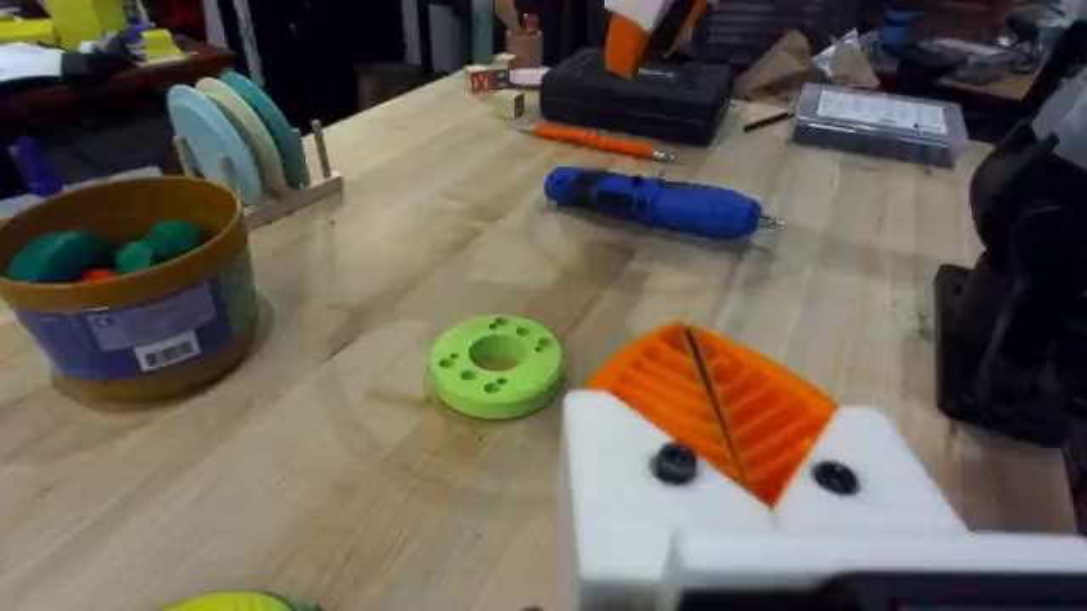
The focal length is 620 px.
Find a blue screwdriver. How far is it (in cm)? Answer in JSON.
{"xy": [654, 201], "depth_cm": 58.0}
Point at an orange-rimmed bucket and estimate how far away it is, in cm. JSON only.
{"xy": [129, 289], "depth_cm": 33.9}
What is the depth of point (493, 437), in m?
0.38
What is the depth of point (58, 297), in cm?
33.1
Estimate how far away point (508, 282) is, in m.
0.52
